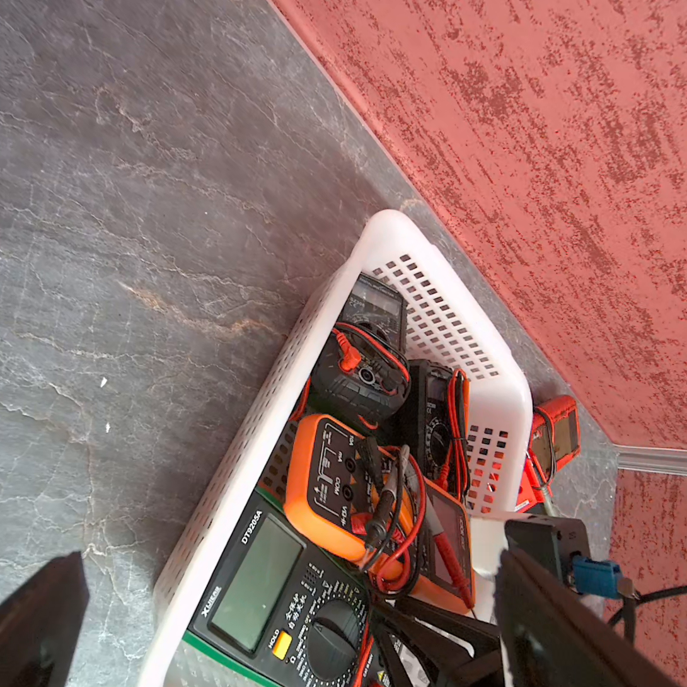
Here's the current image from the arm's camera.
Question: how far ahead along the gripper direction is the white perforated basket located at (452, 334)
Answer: 28.9 centimeters.

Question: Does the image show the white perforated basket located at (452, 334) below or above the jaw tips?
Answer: Above.

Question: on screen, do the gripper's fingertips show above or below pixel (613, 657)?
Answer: Above.

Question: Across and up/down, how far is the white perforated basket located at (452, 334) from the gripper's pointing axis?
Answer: Right by 15.4 centimeters and down by 9.1 centimeters.

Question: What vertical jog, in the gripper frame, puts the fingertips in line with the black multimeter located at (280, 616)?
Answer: Down by 17.3 centimeters.

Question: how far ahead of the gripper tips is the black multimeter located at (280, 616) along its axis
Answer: 9.7 centimeters.

